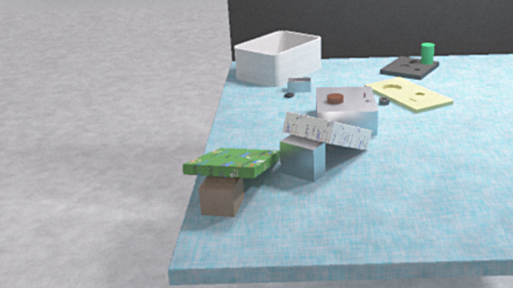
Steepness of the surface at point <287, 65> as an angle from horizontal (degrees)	90
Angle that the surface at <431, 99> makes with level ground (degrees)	1
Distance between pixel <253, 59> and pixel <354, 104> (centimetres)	41.5
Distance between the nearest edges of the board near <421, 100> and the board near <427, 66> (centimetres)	3.1
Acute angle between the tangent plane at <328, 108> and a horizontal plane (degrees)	5
